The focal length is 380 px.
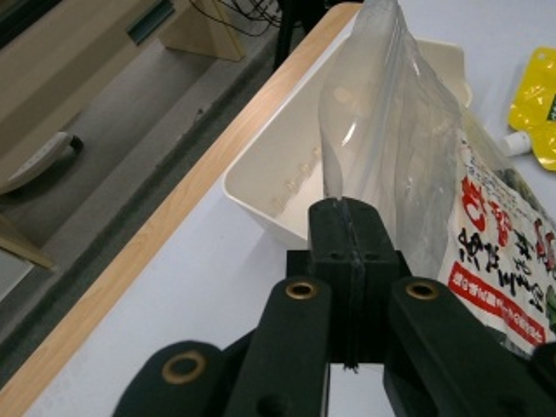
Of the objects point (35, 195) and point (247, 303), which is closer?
point (247, 303)

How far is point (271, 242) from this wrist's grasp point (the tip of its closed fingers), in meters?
0.287

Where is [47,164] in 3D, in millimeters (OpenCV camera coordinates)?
(-971, -188, 1650)

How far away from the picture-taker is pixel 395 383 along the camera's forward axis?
0.072 meters

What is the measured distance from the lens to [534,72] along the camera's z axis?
1.240 ft

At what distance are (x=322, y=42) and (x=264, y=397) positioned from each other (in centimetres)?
61.3

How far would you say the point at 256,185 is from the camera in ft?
1.232

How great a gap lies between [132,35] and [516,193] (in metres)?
1.414

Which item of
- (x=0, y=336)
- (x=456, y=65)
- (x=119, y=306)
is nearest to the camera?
(x=456, y=65)

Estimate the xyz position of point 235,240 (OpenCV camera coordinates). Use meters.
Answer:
(-0.046, 0.035, 0.415)

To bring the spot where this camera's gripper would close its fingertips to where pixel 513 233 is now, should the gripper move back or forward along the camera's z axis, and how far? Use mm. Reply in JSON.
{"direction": "forward", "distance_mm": 87}

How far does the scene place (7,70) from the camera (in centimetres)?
111.2

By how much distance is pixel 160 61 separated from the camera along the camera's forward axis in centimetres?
192.7

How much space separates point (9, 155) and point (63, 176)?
482 millimetres

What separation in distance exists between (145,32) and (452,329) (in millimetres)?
1537

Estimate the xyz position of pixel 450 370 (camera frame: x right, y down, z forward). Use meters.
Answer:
(0.024, 0.023, 0.051)

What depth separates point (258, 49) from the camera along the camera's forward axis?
169.1 cm

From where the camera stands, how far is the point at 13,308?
1.320m

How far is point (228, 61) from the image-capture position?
1.722m

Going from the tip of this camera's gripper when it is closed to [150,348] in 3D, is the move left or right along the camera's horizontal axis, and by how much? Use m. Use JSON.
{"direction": "left", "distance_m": 0.142}

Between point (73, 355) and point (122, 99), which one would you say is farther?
point (122, 99)

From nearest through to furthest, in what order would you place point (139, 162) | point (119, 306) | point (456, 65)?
point (456, 65) < point (119, 306) < point (139, 162)

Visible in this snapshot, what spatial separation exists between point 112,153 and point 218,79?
0.555 metres

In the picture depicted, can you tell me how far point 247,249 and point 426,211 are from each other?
0.849ft

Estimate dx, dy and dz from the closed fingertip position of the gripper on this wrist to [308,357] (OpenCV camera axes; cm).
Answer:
(-1.2, 1.5, -5.7)

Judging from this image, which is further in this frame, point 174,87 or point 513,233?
point 174,87

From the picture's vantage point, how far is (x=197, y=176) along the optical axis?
519 millimetres
